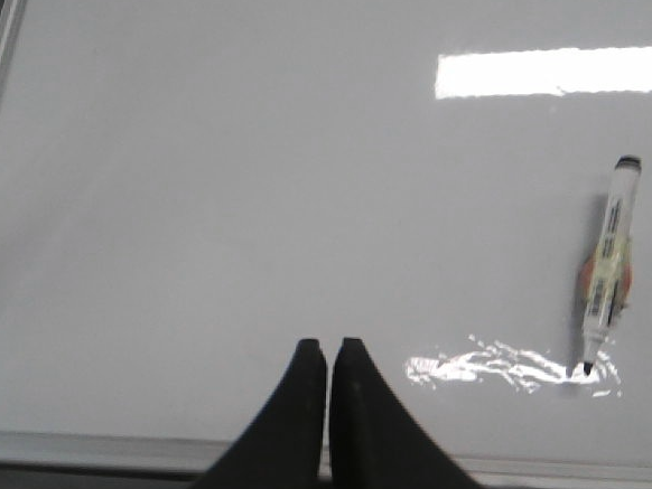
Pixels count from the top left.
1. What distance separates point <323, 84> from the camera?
Estimated at 42.0cm.
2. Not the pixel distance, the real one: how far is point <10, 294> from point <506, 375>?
That's roughly 33.8cm.
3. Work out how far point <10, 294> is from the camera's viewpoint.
About 39.1cm.
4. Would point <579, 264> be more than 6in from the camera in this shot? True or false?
true
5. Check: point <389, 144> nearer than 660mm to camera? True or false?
true
